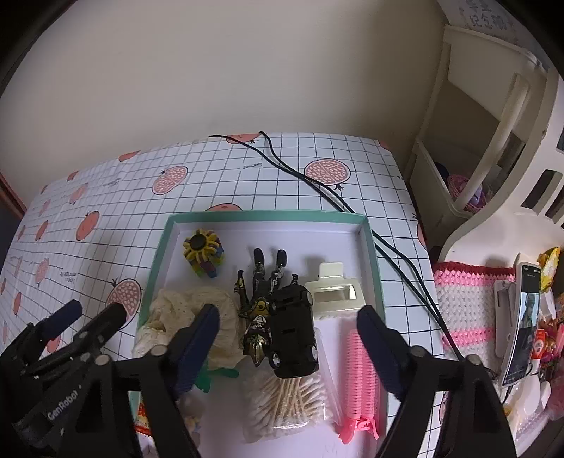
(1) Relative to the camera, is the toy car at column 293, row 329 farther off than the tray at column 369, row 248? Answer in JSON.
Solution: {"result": false}
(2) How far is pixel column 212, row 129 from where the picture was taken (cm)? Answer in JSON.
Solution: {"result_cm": 39.6}
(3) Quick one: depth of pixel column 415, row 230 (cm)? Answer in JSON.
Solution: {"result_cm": 24.9}
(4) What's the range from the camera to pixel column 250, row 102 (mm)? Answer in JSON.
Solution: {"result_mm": 348}
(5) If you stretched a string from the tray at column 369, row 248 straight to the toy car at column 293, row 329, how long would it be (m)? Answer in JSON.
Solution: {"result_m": 0.118}
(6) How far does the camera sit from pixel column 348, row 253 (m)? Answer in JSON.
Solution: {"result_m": 0.233}
